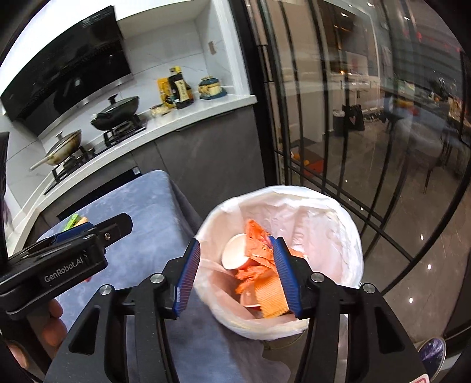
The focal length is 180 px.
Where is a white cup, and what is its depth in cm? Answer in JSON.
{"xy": [234, 256], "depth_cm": 33.8}
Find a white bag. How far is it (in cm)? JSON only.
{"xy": [323, 212], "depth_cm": 28.6}
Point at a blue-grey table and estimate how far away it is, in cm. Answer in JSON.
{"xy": [141, 200], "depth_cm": 40.4}
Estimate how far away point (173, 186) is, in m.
0.50
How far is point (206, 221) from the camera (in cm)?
30.7
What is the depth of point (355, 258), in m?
0.20
